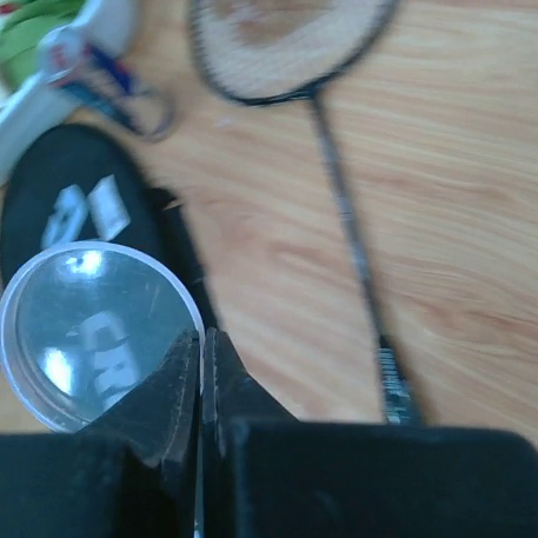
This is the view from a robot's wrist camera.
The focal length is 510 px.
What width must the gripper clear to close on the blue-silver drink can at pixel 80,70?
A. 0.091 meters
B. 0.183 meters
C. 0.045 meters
C. 0.045 meters
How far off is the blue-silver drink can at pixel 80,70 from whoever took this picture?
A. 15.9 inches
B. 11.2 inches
A. 15.9 inches
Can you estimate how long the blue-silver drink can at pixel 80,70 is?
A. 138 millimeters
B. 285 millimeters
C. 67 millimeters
A. 138 millimeters
